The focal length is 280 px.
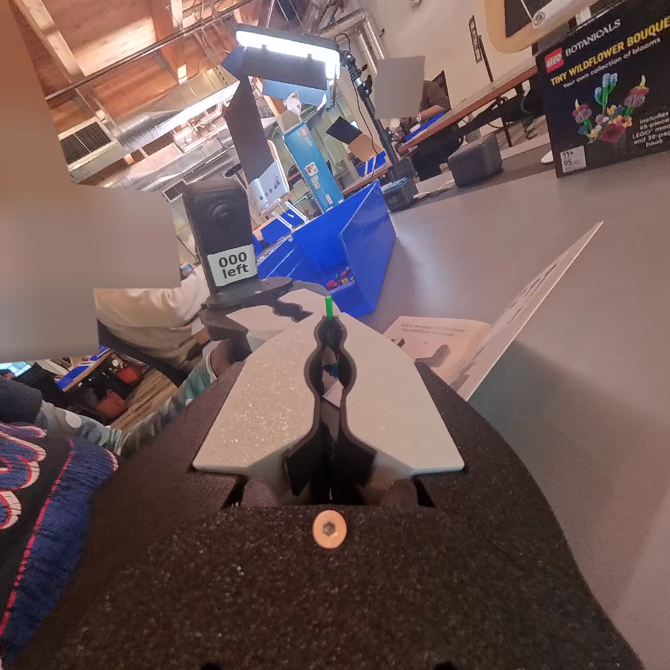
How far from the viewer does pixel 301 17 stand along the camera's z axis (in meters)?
4.209

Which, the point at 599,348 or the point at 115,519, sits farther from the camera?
the point at 599,348

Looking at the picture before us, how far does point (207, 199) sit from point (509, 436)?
0.244 metres

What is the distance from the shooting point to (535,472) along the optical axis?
131mm

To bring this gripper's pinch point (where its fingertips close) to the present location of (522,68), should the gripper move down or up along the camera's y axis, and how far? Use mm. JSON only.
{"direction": "up", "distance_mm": 1357}

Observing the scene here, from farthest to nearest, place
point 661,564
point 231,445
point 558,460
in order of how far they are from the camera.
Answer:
1. point 558,460
2. point 661,564
3. point 231,445

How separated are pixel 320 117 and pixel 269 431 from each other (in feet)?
3.345

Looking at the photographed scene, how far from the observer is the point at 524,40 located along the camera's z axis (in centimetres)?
37.0

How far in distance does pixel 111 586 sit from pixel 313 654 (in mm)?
32

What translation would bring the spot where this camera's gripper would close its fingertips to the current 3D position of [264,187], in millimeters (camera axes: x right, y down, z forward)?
(-316, -660, 1126)

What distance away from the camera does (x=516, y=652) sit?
0.124 feet

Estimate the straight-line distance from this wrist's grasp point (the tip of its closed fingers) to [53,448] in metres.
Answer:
0.229

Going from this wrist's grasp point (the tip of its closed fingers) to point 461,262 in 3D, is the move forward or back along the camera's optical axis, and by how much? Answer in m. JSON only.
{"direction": "forward", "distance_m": 0.179}

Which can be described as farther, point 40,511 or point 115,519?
point 40,511

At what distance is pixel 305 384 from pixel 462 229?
1.292 feet

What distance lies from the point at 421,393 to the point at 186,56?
18.850 ft

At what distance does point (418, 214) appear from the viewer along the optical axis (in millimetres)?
573

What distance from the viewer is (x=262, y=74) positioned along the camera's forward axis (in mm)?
755

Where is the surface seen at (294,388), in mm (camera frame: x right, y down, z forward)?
(-12, 16, 85)

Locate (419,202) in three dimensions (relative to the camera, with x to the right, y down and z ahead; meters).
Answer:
(0.192, -0.299, 0.636)

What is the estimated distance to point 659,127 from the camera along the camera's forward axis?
266mm

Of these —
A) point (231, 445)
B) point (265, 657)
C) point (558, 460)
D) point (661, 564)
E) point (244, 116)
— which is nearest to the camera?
point (265, 657)

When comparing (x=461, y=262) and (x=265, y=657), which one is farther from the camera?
(x=461, y=262)

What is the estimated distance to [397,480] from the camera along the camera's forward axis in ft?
0.209

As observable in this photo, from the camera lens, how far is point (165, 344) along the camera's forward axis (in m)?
0.987

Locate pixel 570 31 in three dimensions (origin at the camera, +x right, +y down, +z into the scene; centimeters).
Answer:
(22.6, -29.1, 26.9)

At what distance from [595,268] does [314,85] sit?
0.871m
